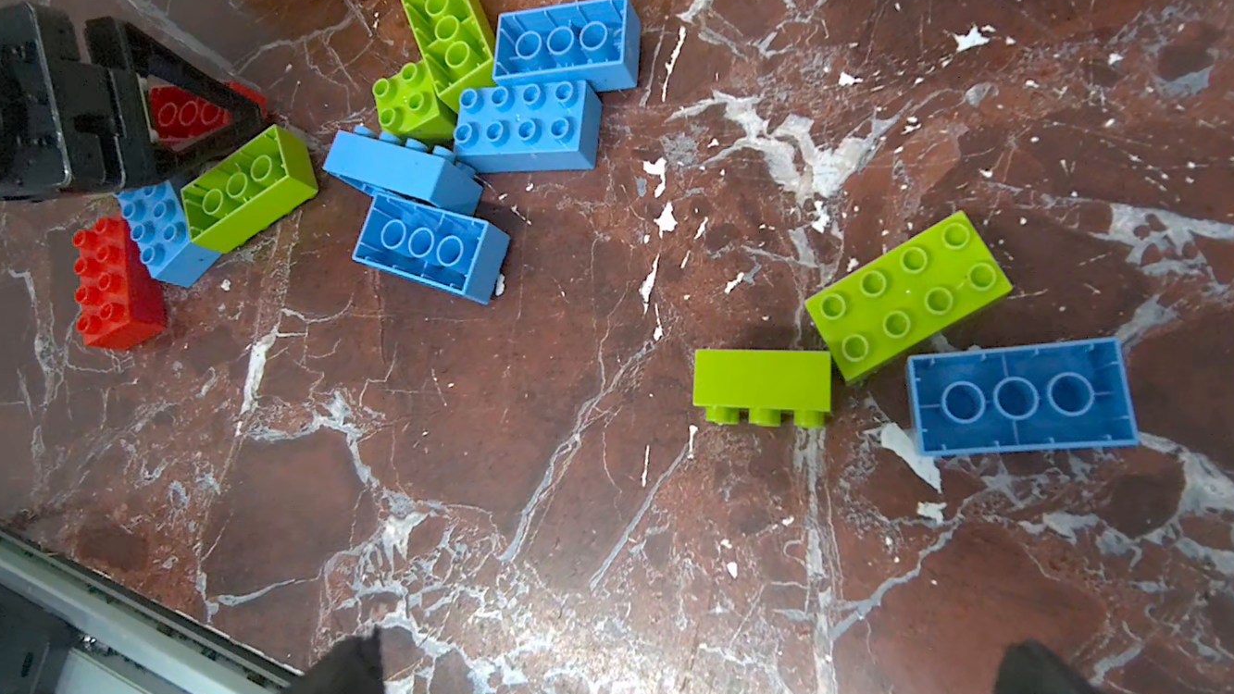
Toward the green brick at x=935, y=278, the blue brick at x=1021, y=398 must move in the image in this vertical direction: up.
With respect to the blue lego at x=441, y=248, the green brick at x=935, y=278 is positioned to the right in the frame.
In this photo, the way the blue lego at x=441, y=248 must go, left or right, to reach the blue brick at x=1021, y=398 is right.
